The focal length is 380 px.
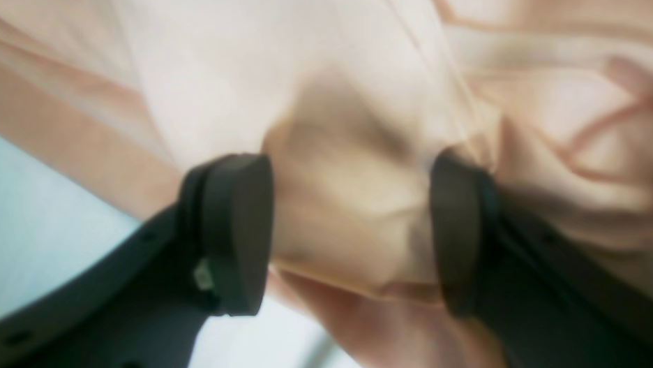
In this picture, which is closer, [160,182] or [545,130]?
[545,130]

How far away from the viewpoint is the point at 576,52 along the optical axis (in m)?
0.10

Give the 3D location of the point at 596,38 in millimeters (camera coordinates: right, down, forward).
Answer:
(67, -36, 92)

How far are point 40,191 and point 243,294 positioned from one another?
198 millimetres

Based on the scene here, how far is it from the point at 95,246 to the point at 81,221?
1.6 centimetres

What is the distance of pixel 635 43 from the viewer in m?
0.09

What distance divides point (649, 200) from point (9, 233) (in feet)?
1.03

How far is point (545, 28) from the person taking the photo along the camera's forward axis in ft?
0.32

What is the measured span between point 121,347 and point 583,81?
11.9cm

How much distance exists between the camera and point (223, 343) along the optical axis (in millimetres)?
174

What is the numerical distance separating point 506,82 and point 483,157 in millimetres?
21

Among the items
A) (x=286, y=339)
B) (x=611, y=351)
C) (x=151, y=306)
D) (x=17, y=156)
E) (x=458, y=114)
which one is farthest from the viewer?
(x=17, y=156)

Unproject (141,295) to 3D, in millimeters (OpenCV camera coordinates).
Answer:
(-34, 21, 71)

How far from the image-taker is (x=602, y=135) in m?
0.10

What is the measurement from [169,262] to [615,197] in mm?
108

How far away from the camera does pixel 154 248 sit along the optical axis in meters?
0.08

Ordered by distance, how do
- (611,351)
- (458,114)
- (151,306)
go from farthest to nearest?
1. (458,114)
2. (151,306)
3. (611,351)

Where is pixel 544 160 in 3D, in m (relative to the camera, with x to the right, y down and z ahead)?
(0.058, -0.006, 0.098)

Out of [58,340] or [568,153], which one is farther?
[568,153]

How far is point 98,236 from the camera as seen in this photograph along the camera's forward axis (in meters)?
0.20

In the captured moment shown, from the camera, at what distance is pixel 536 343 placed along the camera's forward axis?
0.07m

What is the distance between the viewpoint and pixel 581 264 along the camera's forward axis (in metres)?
0.07

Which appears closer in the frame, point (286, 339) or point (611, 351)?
point (611, 351)
